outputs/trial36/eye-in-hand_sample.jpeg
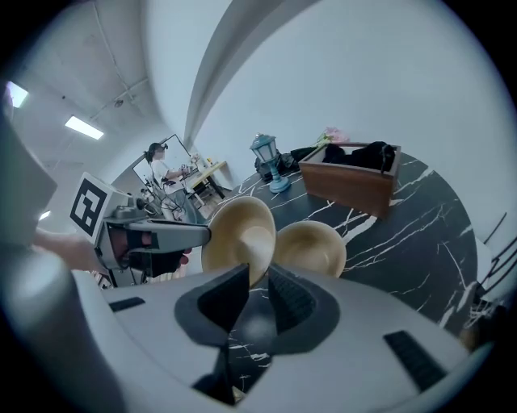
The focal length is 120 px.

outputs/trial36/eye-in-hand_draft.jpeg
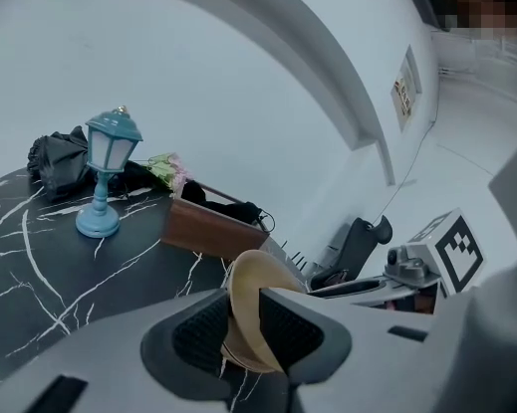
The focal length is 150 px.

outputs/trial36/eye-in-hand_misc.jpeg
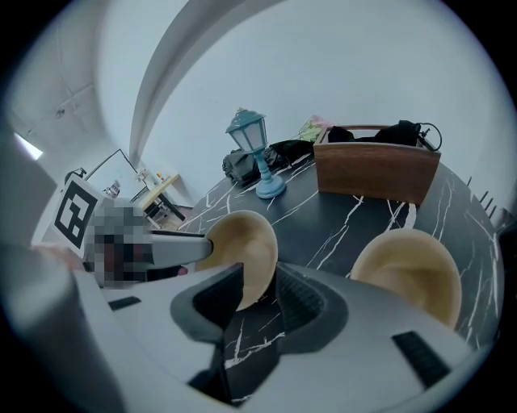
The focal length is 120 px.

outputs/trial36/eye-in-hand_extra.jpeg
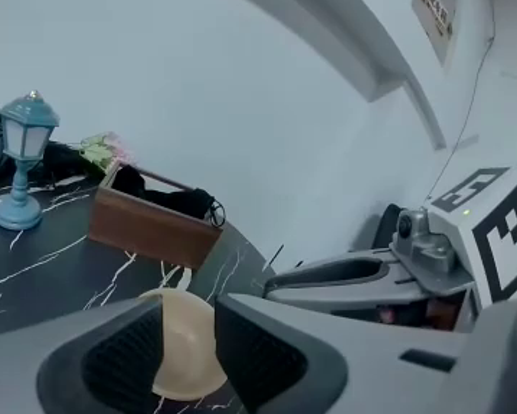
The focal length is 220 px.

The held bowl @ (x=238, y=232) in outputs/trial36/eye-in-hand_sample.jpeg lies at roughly 7 inches from the camera.
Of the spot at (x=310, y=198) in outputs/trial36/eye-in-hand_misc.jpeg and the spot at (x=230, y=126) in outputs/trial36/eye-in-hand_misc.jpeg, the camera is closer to the spot at (x=230, y=126) in outputs/trial36/eye-in-hand_misc.jpeg.
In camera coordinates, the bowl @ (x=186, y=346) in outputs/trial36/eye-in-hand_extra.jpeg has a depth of 9 inches.
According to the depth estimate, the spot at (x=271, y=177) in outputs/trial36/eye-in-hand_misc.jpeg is 11 inches from the camera.
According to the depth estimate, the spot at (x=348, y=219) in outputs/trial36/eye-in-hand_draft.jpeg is 45 inches from the camera.
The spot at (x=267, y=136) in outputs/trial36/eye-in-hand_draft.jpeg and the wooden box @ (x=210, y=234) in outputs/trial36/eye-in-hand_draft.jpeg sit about 20 inches from each other.
